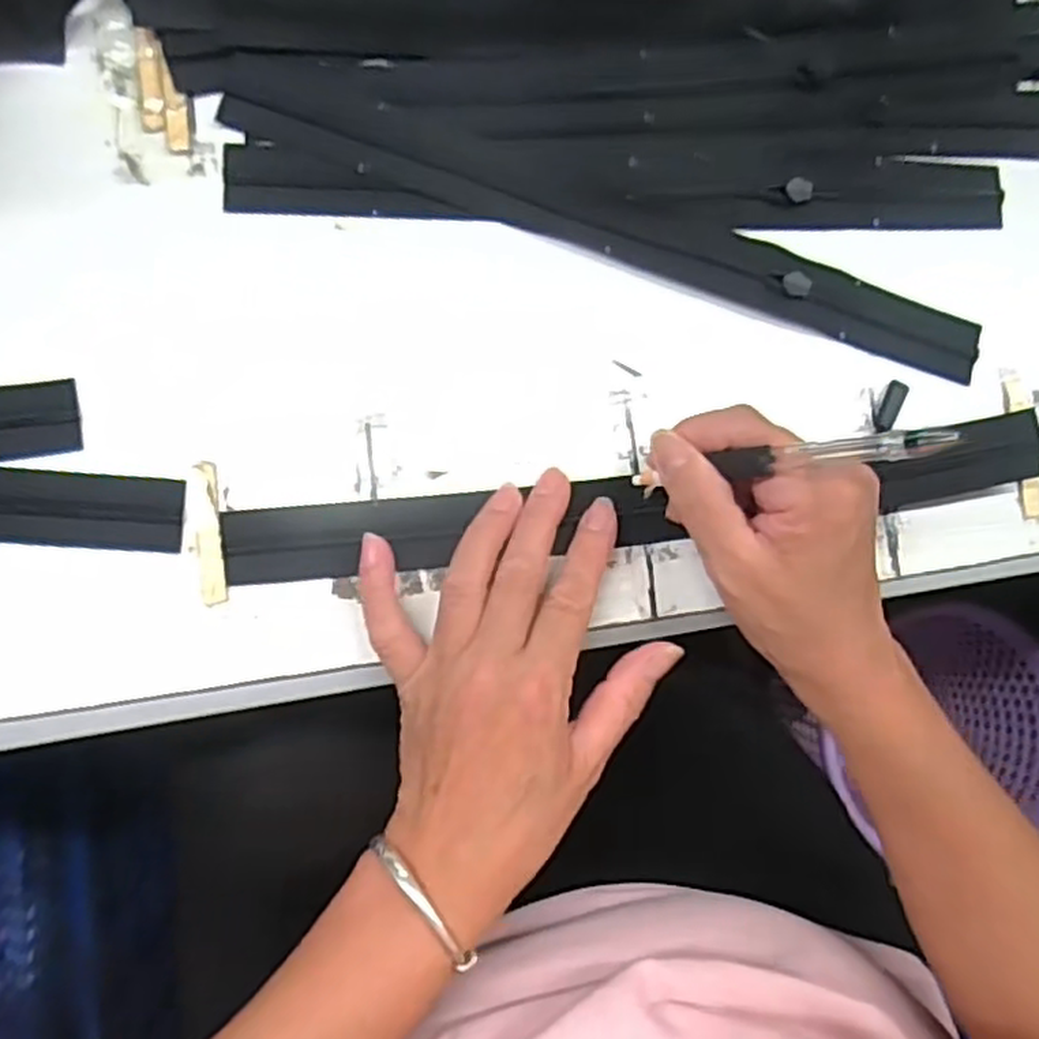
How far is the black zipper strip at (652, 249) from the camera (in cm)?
36.9
